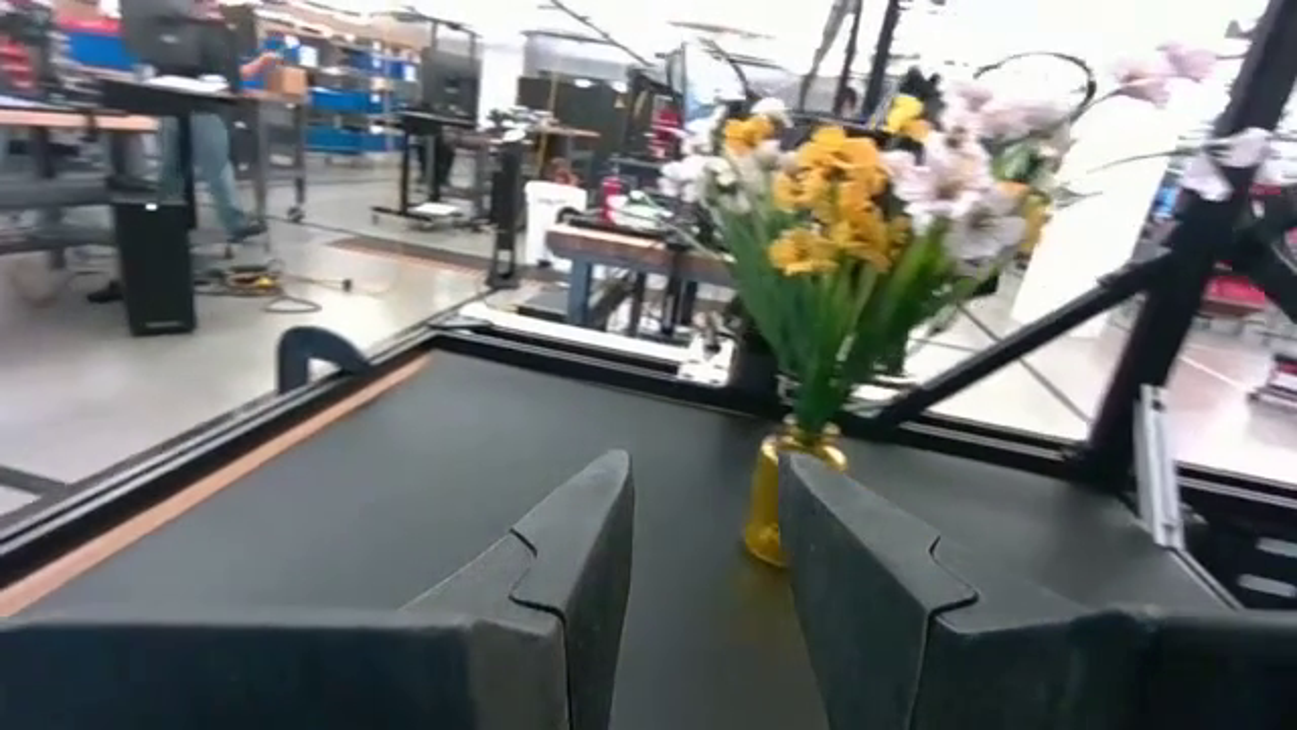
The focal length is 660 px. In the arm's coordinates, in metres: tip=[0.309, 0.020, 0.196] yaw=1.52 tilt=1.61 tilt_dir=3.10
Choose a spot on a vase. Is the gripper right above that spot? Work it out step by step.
Vase: pixel (785, 439)
Spot straight below the gripper: below the picture
Error right in the picture ~ 0.095 m
Error up in the picture ~ 0.313 m
Picture right, in the arm's axes = (cos(yaw), sin(yaw)) = (cos(1.52), sin(1.52)) = (0.051, 0.999)
Picture up, in the arm's axes = (-sin(yaw), cos(yaw)) = (-0.999, 0.051)
Move = error right * picture right + error up * picture up = 0.095 * (0.051, 0.999) + 0.313 * (-0.999, 0.051) = (-0.308, 0.111) m
Goal = tip + move = (0.309, 0.020) + (-0.308, 0.111) = (0.001, 0.131) m
Length of the move = sqrt((-0.308)**2 + 0.111**2) = 0.327 m
Lined up (within 0.02 m)? 0.327 >= 0.02, so no
